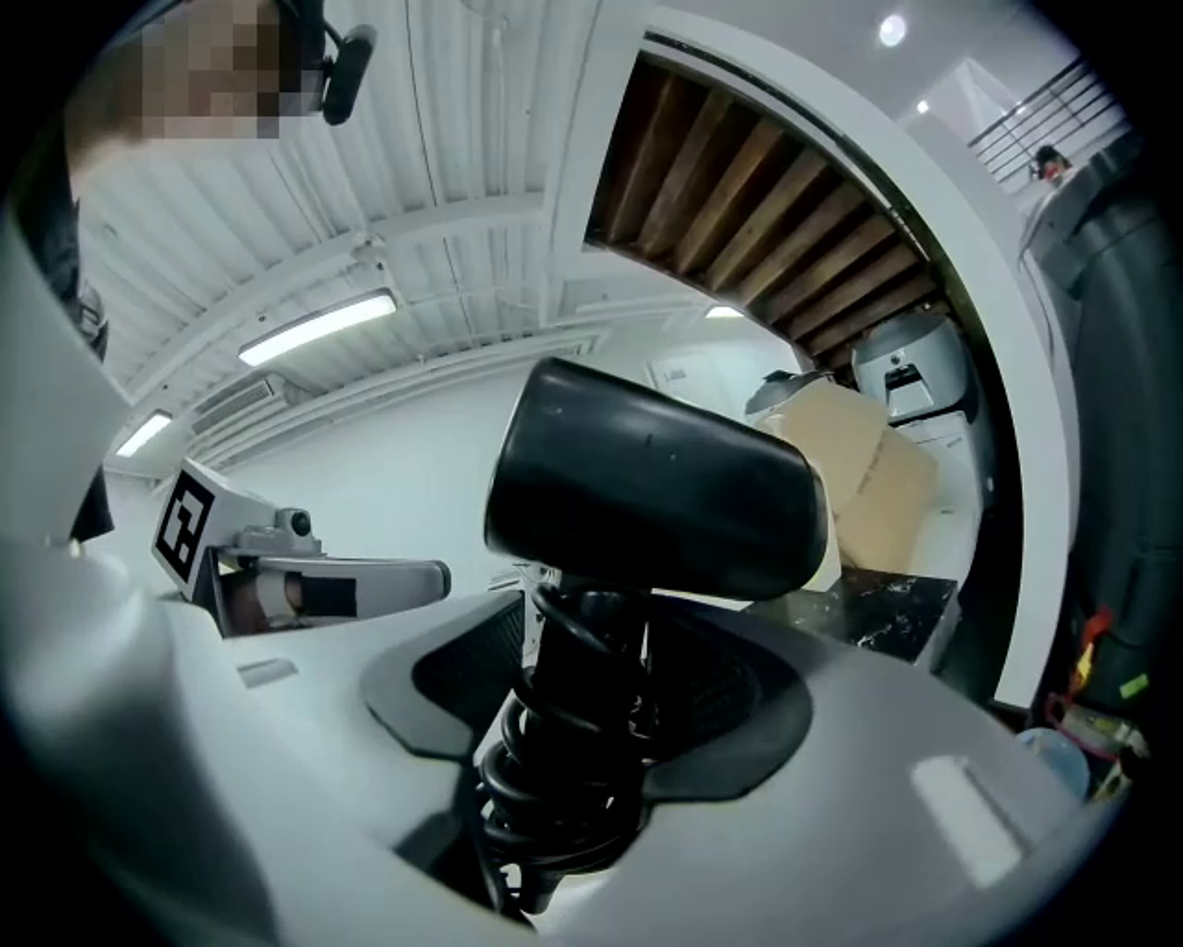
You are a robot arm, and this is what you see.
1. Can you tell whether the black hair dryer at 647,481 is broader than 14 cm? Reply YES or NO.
NO
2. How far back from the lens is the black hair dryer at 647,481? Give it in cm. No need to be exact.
Around 7 cm.
